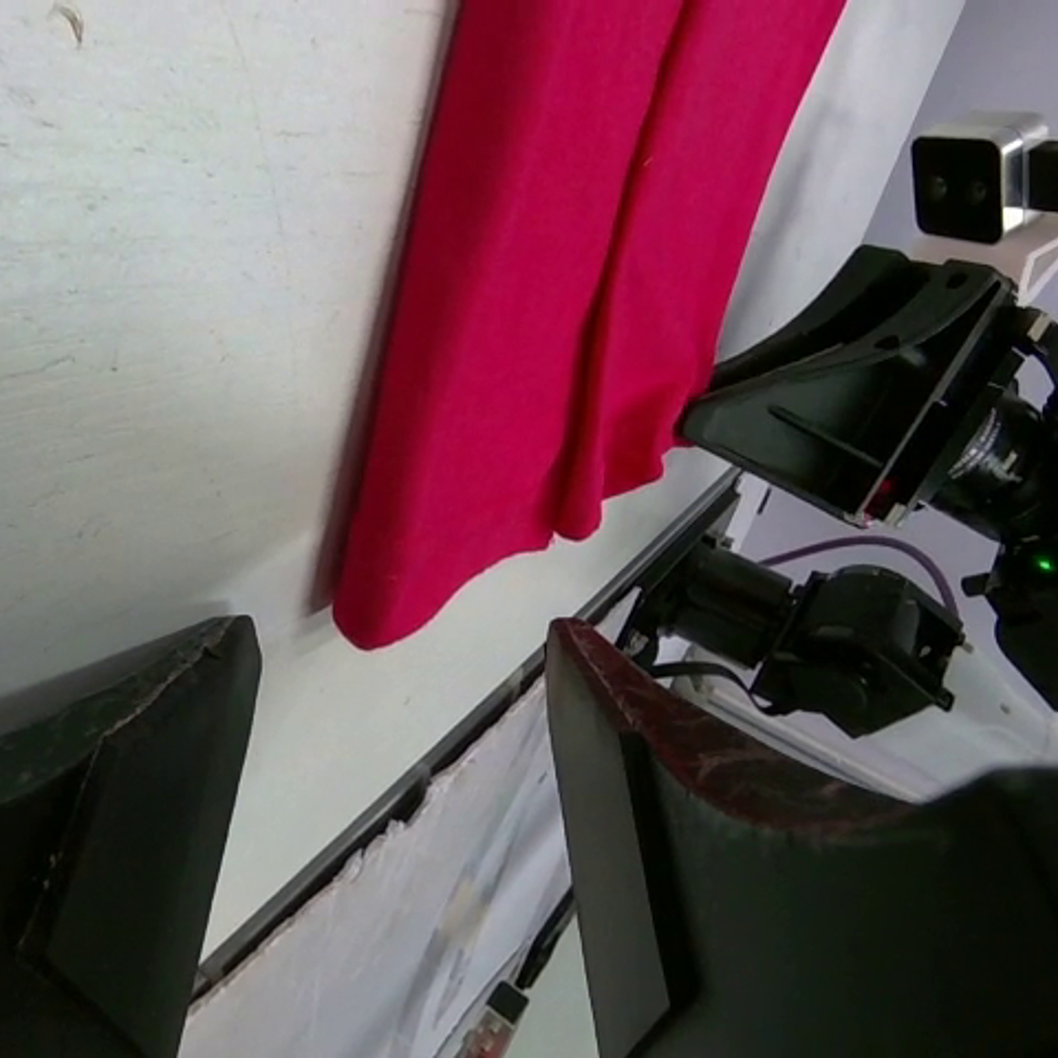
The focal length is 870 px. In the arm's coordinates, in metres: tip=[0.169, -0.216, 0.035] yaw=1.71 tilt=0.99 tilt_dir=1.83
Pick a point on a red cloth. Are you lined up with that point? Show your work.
Red cloth: at (609, 131)
Spot straight below the gripper: (284, 576)
Offset right in the image ~ 0.101 m
Offset up in the image ~ 0.050 m
Image right, in the arm's axes = (cos(yaw), sin(yaw)) = (cos(1.71), sin(1.71)) = (-0.139, 0.990)
Image up, in the arm's axes = (-sin(yaw), cos(yaw)) = (-0.990, -0.139)
Move = offset right * image right + offset up * image up = 0.101 * (-0.139, 0.990) + 0.050 * (-0.990, -0.139) = (-0.064, 0.093) m
Target = tip + move = (0.169, -0.216) + (-0.064, 0.093) = (0.105, -0.123) m
Distance to move = sqrt((-0.064)**2 + 0.093**2) = 0.113 m
Lined up (within 0.02 m)? 0.113 >= 0.02, so no
